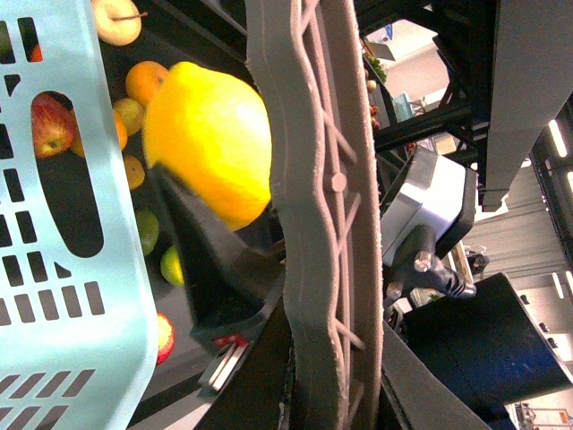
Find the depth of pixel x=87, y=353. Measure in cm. approx. 24.0 centimetres
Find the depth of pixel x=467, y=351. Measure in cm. approx. 15.8 centimetres
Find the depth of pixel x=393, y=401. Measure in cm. approx. 6.1 centimetres
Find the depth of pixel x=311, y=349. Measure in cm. approx. 6.5 centimetres
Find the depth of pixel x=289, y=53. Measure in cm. approx. 6.2 centimetres
